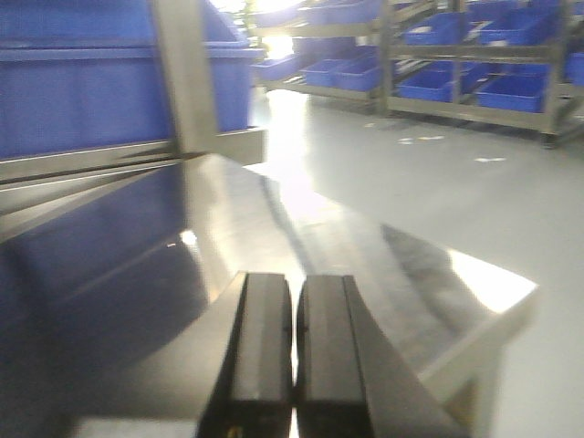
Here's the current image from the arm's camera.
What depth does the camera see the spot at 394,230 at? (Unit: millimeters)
441 mm
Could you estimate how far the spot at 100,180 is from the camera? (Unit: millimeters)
701 mm
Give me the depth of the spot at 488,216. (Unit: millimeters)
1990 mm
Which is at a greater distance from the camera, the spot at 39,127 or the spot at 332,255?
the spot at 39,127
